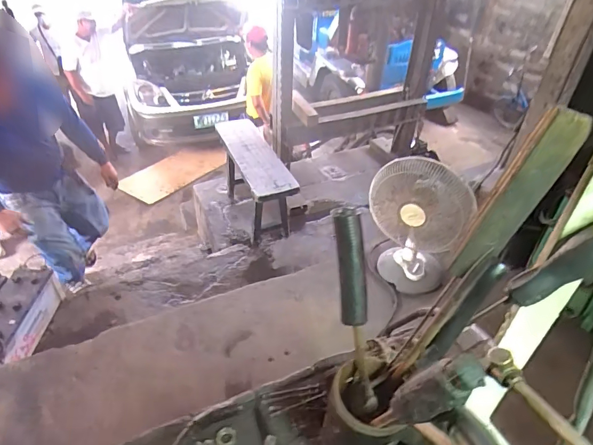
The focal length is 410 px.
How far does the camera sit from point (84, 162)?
96.14 inches

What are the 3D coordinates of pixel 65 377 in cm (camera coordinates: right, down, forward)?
(-84.2, 56.3, 145.7)

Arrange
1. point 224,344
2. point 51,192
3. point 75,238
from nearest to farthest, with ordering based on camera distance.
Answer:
point 224,344
point 51,192
point 75,238

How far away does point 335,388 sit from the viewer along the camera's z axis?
0.420m

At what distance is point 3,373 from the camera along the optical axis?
1.429 metres

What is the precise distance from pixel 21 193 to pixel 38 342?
69.5cm

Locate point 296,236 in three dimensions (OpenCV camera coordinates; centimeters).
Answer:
(-0.5, 8.2, 241.6)

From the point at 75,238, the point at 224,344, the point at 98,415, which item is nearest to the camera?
the point at 98,415

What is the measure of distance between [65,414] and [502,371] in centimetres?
152.0

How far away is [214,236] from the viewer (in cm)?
244.6

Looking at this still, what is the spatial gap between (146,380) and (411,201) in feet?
3.920

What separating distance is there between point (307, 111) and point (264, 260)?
899mm

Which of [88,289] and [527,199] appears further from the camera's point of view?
[88,289]

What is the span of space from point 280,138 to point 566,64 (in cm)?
143.3

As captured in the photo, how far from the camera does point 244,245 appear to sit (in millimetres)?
2381

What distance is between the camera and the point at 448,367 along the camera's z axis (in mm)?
293

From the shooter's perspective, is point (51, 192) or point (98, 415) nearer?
point (98, 415)

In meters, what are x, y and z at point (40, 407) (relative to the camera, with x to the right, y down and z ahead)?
(-0.896, 0.645, 1.394)

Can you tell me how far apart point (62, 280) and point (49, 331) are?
372 mm

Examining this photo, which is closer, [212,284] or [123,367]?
[123,367]

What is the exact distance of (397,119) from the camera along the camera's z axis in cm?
277.1

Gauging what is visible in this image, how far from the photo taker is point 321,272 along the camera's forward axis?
1928 mm

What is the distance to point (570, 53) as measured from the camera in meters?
1.458
